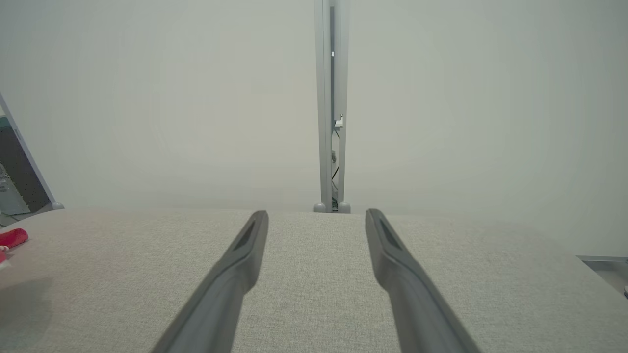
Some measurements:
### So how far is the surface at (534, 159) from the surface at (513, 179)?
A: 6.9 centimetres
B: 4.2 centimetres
A

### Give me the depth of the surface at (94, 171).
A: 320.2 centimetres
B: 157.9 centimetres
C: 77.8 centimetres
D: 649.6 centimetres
C

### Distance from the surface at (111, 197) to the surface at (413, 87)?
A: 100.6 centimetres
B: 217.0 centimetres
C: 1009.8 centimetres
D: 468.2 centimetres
A

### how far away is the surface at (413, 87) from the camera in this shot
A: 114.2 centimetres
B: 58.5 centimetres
B

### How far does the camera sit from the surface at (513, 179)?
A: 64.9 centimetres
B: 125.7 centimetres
A

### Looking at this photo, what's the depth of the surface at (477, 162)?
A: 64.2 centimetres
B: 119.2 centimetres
A

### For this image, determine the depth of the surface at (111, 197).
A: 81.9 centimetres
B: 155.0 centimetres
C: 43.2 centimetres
A

